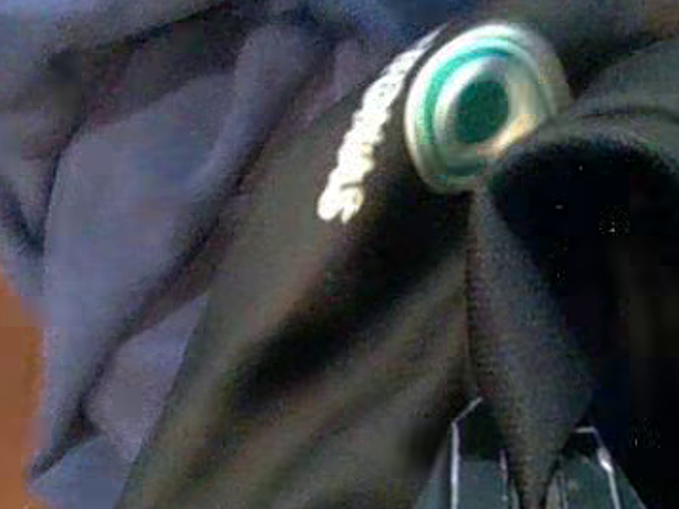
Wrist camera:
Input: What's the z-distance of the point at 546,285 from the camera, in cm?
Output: 8.5
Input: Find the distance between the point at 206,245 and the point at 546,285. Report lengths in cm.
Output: 14.6
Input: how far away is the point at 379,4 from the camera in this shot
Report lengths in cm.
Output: 20.2
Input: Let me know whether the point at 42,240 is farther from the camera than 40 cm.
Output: Nope
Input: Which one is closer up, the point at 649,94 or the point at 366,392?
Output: point at 649,94
